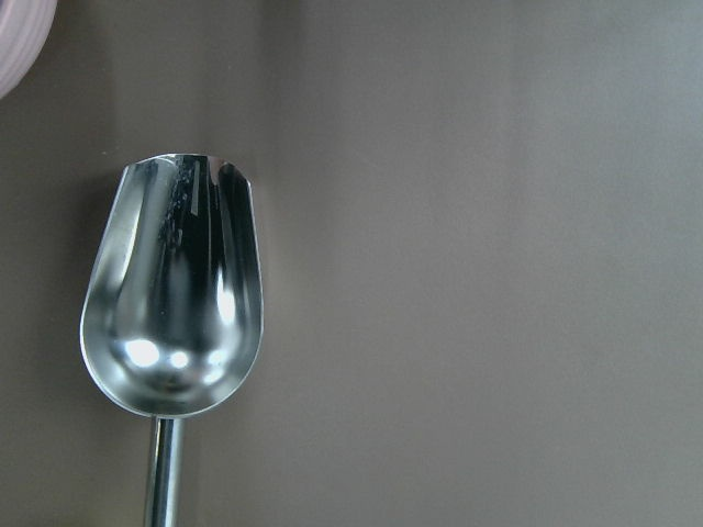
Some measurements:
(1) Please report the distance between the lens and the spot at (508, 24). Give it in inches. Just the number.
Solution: 12.2
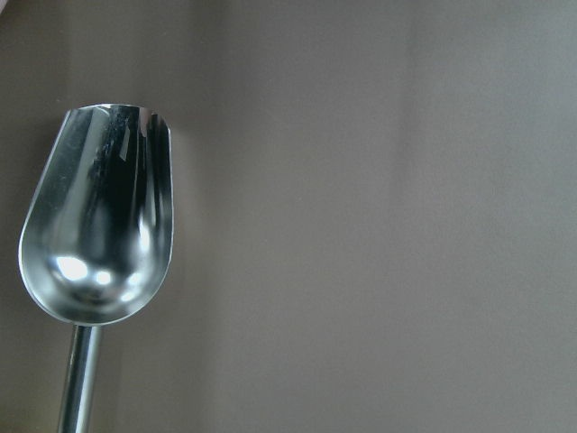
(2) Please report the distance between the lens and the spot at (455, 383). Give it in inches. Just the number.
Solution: 13.0
